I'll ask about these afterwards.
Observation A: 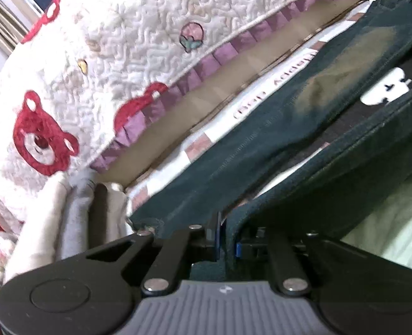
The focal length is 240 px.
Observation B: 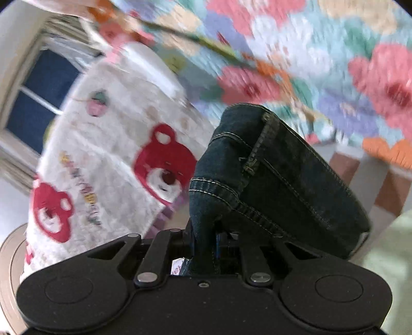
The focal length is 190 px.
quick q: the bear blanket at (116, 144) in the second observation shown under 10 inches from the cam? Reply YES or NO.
NO
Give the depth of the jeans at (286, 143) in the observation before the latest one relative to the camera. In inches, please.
13.6 inches
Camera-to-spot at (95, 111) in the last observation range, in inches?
17.4 inches
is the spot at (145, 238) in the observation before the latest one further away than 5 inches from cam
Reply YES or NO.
NO
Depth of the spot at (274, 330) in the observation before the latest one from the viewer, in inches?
1.7 inches
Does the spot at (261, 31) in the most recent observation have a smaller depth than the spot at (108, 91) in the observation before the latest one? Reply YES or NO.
YES
